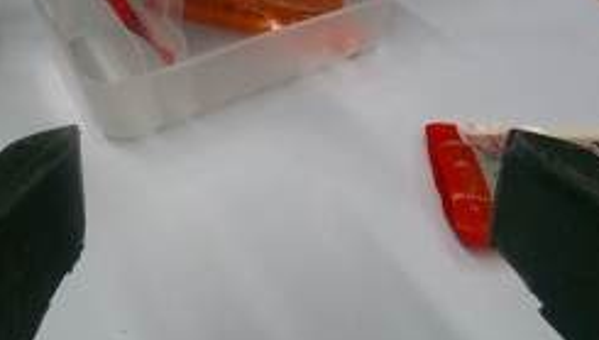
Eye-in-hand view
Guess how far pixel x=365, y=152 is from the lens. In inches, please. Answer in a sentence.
Pixel x=365, y=152 sits 12.8 in from the camera.

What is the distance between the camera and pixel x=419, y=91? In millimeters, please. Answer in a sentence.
The z-distance from the camera to pixel x=419, y=91 is 369 mm.

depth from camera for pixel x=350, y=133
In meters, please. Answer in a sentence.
Measured from the camera, pixel x=350, y=133 is 0.337 m away.

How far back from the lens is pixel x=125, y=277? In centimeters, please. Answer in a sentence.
Measured from the camera, pixel x=125, y=277 is 25.6 cm away.

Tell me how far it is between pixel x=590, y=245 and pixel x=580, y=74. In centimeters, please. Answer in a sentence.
The segment joining pixel x=590, y=245 and pixel x=580, y=74 has a length of 36.3 cm.

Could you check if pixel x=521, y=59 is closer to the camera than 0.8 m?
yes

